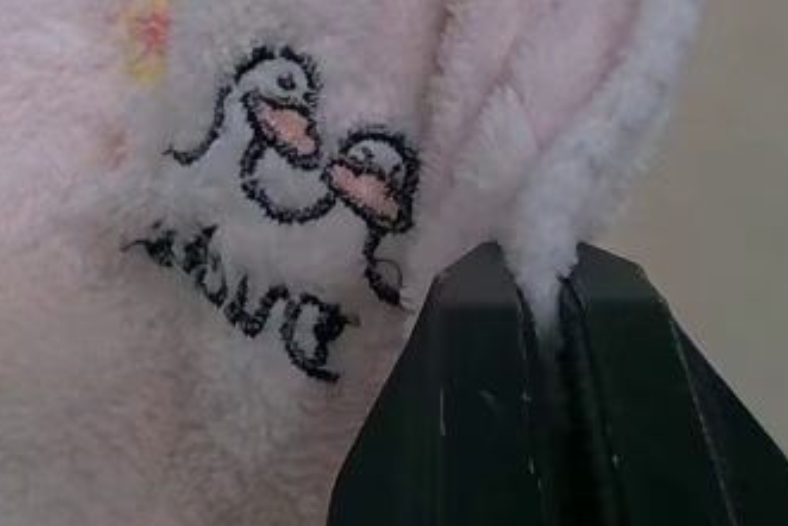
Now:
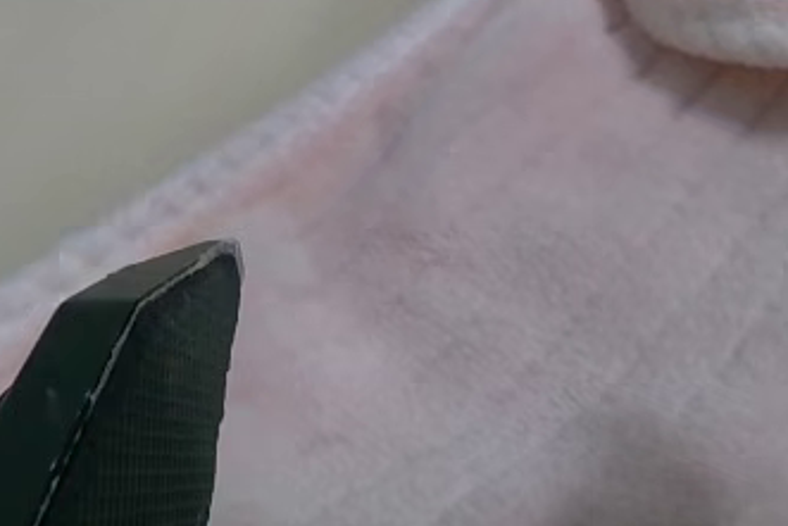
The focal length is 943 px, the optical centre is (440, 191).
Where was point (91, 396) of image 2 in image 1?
on the gripper
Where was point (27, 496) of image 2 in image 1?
on the gripper
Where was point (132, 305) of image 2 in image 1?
on the gripper
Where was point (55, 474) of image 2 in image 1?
on the gripper
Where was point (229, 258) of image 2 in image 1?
on the gripper
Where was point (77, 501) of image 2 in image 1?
on the gripper
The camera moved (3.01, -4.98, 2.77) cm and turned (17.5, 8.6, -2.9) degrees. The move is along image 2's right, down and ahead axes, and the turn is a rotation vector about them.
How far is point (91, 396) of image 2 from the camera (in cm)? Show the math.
In image 1: it moves with the camera, so can't triangulate
Depth by eye ~ 6.6 cm
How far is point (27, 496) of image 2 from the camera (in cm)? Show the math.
In image 1: it moves with the camera, so can't triangulate
Depth by eye ~ 6.0 cm
